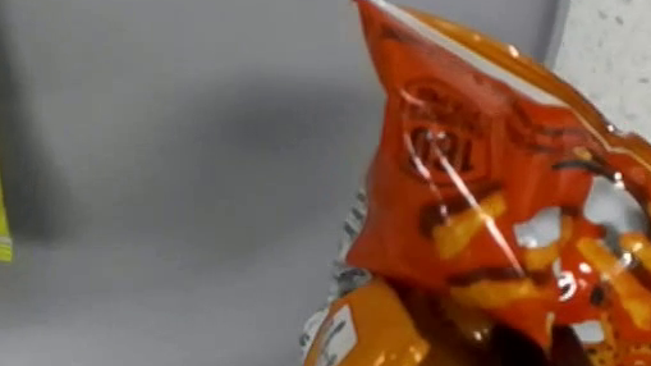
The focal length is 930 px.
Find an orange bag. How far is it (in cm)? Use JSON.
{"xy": [531, 219], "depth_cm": 14.9}
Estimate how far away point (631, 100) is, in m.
0.256
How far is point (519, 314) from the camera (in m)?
0.151
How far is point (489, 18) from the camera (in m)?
0.237
